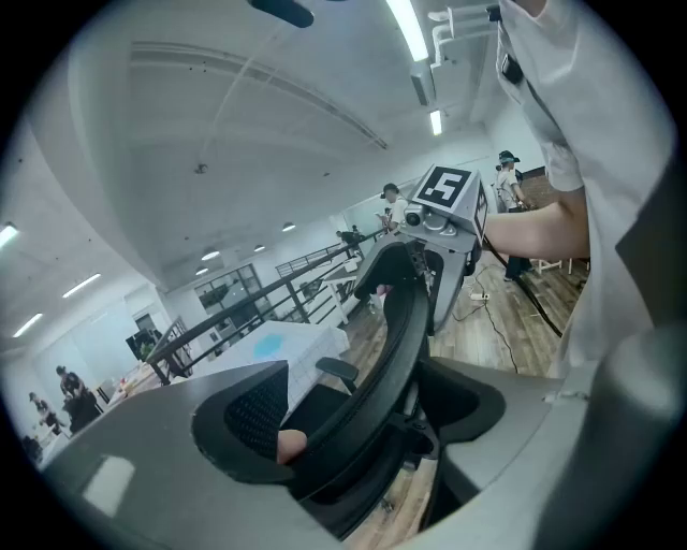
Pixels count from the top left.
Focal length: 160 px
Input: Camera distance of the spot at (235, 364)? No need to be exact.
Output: 0.8m
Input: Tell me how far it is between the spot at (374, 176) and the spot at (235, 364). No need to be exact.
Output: 5.8m
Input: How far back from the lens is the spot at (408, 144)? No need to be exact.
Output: 3.8m
